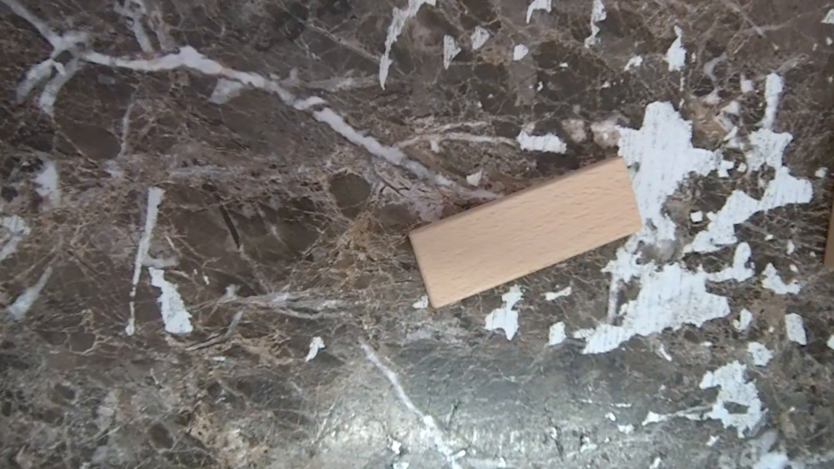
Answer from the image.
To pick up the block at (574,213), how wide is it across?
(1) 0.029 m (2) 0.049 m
(1)
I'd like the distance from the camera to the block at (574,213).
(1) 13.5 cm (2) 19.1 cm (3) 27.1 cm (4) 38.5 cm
(2)
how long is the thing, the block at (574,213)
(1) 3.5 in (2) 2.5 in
(1)
